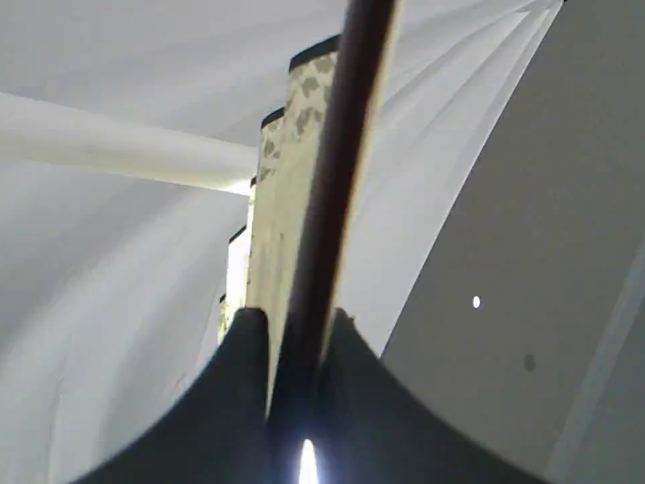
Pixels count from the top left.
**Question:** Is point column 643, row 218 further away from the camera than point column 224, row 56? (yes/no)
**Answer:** Yes

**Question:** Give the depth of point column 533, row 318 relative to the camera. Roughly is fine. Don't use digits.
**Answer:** Three hundred forty-three centimetres

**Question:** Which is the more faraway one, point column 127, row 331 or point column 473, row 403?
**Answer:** Point column 473, row 403

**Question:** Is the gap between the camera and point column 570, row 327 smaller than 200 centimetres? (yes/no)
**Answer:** No

